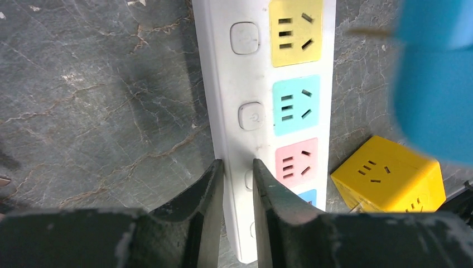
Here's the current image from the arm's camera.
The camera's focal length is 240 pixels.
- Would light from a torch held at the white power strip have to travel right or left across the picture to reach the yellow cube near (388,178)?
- right
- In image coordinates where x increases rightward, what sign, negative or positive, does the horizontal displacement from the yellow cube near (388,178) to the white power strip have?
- negative
